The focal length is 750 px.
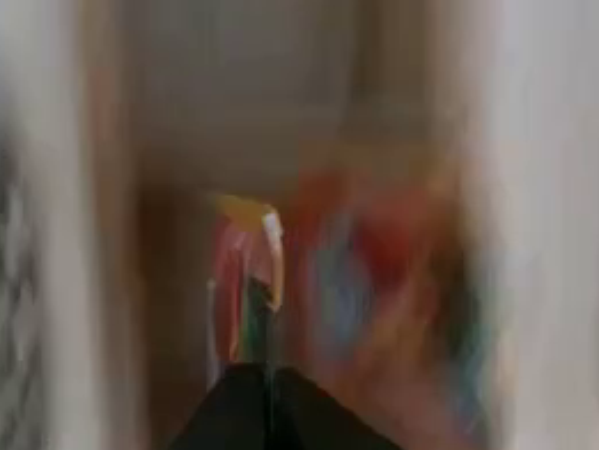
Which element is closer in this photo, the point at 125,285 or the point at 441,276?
the point at 125,285

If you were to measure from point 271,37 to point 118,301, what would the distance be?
7.8cm

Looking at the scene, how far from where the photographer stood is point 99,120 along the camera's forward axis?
18.5 cm

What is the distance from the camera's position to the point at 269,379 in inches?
3.95

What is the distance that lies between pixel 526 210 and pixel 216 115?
9.2 cm

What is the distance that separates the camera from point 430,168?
208mm

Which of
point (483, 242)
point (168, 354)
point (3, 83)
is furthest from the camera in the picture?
point (483, 242)

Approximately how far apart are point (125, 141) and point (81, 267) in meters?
0.035

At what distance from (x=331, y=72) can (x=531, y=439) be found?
0.419ft

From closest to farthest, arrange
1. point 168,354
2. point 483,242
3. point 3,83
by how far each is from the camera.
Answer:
point 3,83 < point 168,354 < point 483,242

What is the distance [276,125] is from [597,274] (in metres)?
0.106

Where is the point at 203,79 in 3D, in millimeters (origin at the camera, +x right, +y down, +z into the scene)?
(-25, -37, 188)

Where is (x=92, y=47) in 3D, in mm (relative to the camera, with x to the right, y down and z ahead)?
(-51, -44, 182)

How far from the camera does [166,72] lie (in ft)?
0.611

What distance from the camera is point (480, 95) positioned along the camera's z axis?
0.692 ft

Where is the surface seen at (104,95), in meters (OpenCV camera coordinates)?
(-0.049, -0.033, 0.184)

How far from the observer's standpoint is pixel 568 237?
0.739 feet

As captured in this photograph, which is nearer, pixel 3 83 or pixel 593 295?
pixel 3 83

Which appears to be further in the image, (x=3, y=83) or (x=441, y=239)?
(x=441, y=239)

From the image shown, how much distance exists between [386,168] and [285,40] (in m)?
0.043

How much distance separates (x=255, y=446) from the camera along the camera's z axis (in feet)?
0.255

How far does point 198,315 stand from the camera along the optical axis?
7.74 inches

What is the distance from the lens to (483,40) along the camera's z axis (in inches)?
8.20
